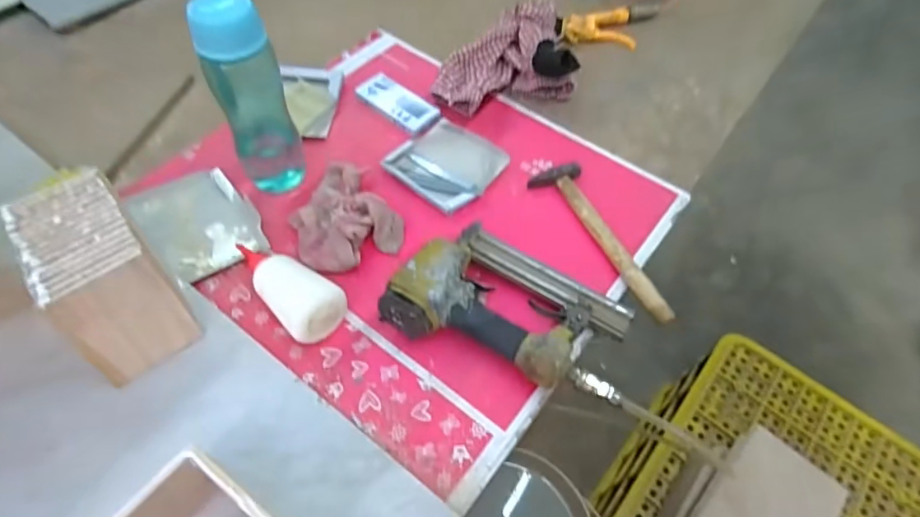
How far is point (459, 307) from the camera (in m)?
0.51
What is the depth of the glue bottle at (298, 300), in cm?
55.0
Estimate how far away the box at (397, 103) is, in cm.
75.0
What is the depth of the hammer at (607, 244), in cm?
63.3
